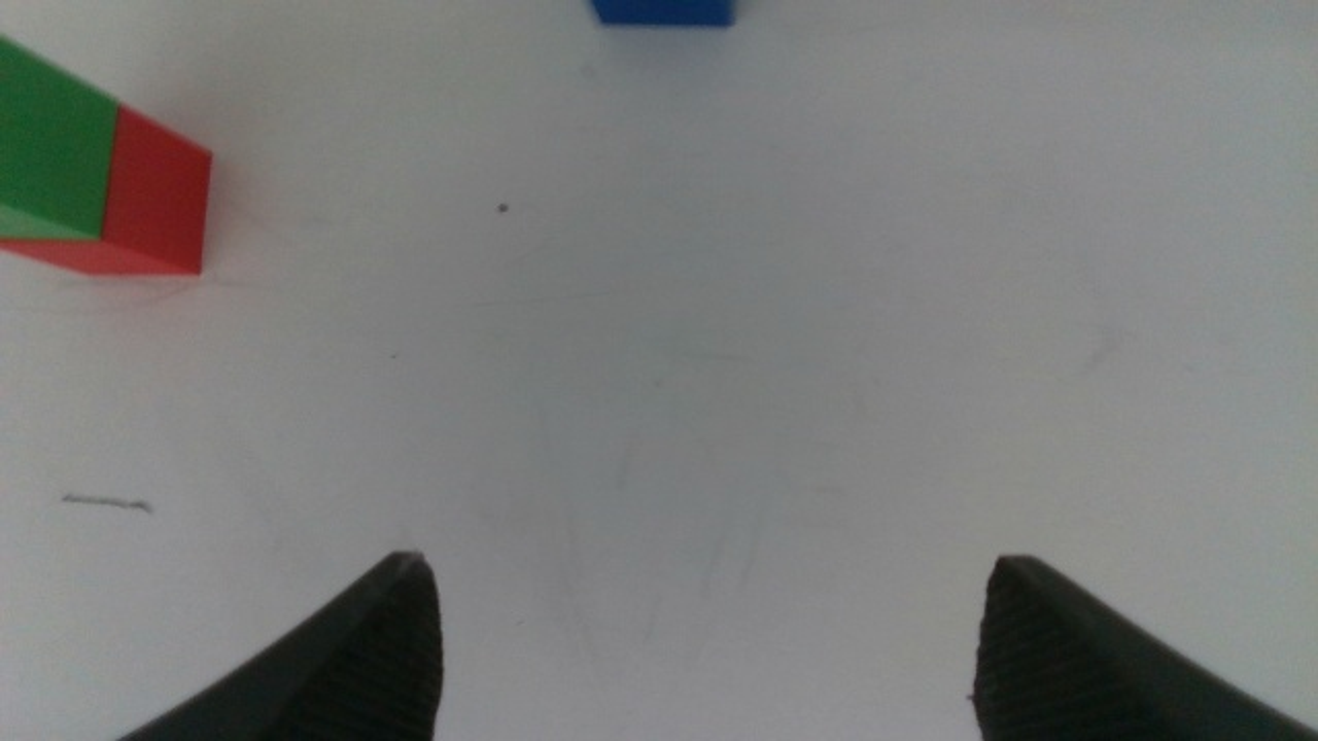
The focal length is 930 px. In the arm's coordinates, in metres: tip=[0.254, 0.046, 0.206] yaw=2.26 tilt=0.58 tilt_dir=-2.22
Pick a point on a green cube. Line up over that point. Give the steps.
Green cube: at (56, 114)
Spot straight below the gripper: (767, 594)
Gap right in the image ~ -0.204 m
Gap up in the image ~ 0.141 m
Image right, in the arm's axes = (cos(yaw), sin(yaw)) = (cos(2.26), sin(2.26)) = (-0.636, 0.772)
Image up, in the arm's axes = (-sin(yaw), cos(yaw)) = (-0.772, -0.636)
Move = gap right * image right + gap up * image up = -0.204 * (-0.636, 0.772) + 0.141 * (-0.772, -0.636) = (0.021, -0.247) m
Target = tip + move = (0.254, 0.046) + (0.021, -0.247) = (0.275, -0.201) m
Length of the move = sqrt(0.021**2 + (-0.247)**2) = 0.248 m
Lined up to begin with (within 0.02 m)? 0.248 >= 0.02, so no
